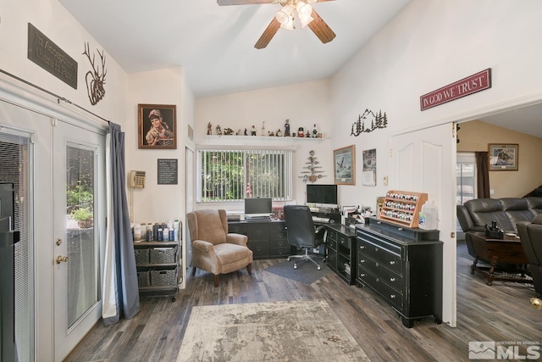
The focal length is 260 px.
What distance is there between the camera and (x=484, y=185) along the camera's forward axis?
18.4 ft

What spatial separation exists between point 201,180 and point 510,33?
14.6 ft

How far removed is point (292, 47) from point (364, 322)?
345 centimetres

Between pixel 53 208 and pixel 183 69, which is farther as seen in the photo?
pixel 183 69

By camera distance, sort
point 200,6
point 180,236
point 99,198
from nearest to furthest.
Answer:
1. point 200,6
2. point 99,198
3. point 180,236

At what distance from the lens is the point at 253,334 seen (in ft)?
7.96

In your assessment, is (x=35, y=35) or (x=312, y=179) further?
(x=312, y=179)

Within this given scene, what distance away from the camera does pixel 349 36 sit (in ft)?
11.6

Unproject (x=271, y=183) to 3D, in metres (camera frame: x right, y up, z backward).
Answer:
(0.01, -0.05, -5.16)

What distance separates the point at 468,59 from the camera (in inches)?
89.3

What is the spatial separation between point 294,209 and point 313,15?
274cm

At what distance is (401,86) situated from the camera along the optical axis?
10.3 feet

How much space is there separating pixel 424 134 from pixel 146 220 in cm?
351

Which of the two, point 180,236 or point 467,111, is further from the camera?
point 180,236

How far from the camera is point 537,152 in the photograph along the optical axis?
5.77m

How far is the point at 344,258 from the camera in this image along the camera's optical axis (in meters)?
3.74

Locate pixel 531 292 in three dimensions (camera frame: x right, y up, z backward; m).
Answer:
(3.32, -1.42, -3.26)

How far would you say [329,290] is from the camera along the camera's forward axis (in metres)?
3.38

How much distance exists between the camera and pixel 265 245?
4672 millimetres

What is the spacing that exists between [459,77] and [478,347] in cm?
240

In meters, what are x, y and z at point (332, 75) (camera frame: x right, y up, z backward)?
(1.22, 2.11, -5.08)

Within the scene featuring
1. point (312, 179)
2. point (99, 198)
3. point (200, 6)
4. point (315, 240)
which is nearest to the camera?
point (200, 6)

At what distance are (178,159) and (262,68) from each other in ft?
6.30
